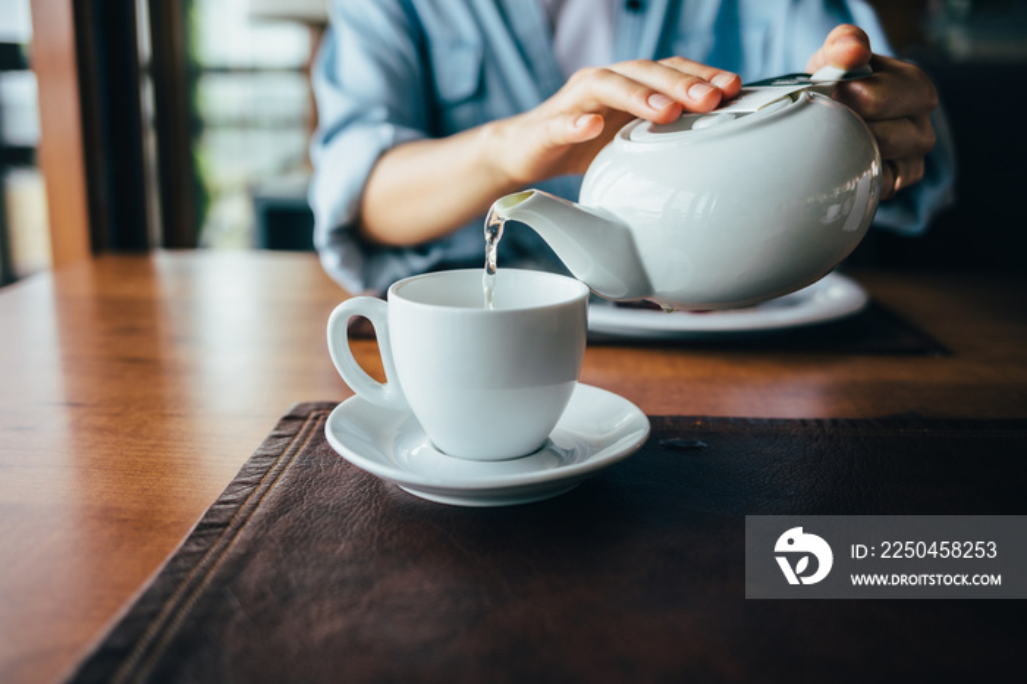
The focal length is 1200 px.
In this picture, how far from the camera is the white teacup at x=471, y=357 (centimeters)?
The white teacup at x=471, y=357 is at a depth of 56.6 cm.

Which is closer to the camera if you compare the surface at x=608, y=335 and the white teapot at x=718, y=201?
Looking at the surface at x=608, y=335 and the white teapot at x=718, y=201, what sits nearer the lens is the white teapot at x=718, y=201.

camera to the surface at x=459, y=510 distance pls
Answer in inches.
From the lens, the surface at x=459, y=510 is about 21.9 in away.

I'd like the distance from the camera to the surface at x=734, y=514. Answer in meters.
Looking through the camera, the surface at x=734, y=514 is about 0.556 m away.

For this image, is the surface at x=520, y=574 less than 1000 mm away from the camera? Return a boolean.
True

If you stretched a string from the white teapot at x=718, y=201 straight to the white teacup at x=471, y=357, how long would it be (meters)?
The segment joining the white teapot at x=718, y=201 and the white teacup at x=471, y=357 has a length of 0.142 m.

